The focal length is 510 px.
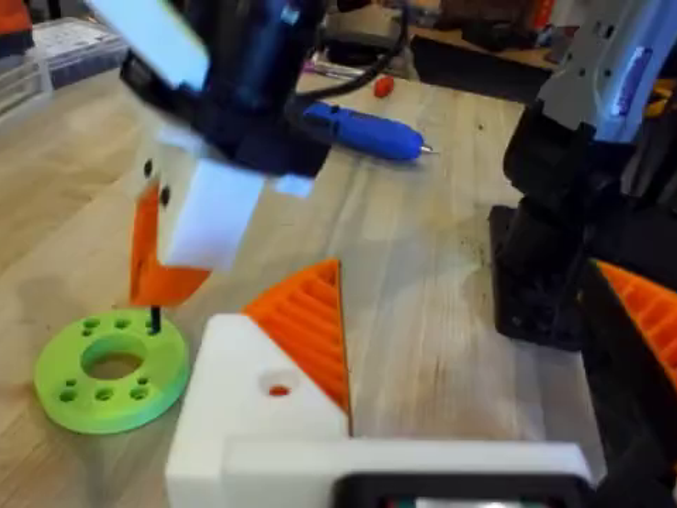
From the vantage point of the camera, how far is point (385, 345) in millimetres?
390

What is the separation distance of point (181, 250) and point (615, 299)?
174 mm

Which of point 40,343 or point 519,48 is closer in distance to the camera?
point 40,343

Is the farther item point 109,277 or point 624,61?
point 109,277

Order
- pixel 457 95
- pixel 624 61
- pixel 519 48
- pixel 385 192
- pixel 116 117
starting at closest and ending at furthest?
1. pixel 624 61
2. pixel 385 192
3. pixel 116 117
4. pixel 457 95
5. pixel 519 48

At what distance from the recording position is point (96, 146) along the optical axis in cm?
56.9

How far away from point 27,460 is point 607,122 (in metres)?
0.422

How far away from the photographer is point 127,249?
43.8 cm

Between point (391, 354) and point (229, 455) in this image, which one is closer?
point (229, 455)

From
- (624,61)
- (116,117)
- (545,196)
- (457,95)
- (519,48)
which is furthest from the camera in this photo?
(519,48)

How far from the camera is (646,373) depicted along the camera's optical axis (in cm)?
17.4

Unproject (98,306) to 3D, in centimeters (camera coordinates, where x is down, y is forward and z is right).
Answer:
(3.9, 38.1, -17.7)

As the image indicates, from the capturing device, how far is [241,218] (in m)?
0.230

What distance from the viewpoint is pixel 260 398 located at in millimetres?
127

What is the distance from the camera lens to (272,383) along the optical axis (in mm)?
133

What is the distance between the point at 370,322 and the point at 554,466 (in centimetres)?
30.9

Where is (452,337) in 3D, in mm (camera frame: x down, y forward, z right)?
(67, 406, 90)

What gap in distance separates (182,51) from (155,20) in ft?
0.045

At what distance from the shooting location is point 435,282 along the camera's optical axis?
45.9cm

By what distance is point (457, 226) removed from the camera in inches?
21.31

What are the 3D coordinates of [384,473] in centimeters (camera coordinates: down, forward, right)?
(4.2, 9.9, 0.9)

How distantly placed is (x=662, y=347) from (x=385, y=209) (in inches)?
15.11

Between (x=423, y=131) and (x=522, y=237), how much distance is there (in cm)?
32.9
